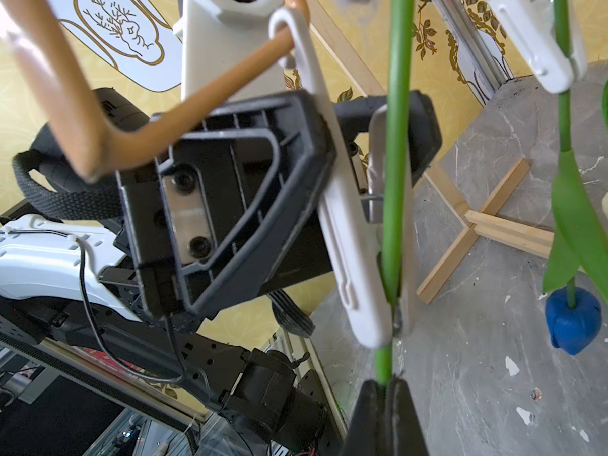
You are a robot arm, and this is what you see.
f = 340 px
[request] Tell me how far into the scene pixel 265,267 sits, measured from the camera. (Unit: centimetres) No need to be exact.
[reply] 12 centimetres or so.
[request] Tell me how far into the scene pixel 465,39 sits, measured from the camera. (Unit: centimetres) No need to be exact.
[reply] 72 centimetres or so.
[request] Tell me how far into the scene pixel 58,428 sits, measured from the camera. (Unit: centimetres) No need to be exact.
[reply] 130 centimetres or so.
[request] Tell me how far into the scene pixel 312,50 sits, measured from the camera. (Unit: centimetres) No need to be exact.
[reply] 9 centimetres or so.
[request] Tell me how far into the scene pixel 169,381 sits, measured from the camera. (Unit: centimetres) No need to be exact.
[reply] 45 centimetres or so.
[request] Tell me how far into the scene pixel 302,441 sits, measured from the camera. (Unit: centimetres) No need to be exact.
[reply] 48 centimetres or so.
